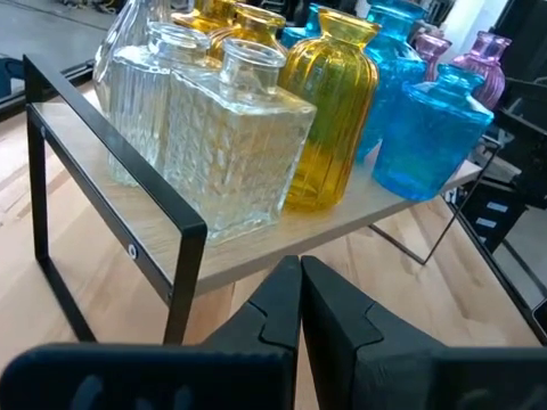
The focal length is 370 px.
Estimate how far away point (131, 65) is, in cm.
17.4
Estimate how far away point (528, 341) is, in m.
0.419
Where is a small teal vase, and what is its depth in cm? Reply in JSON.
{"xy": [439, 120], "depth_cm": 26.4}
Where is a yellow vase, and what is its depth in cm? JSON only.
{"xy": [259, 23], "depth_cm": 21.5}
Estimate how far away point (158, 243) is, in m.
0.172
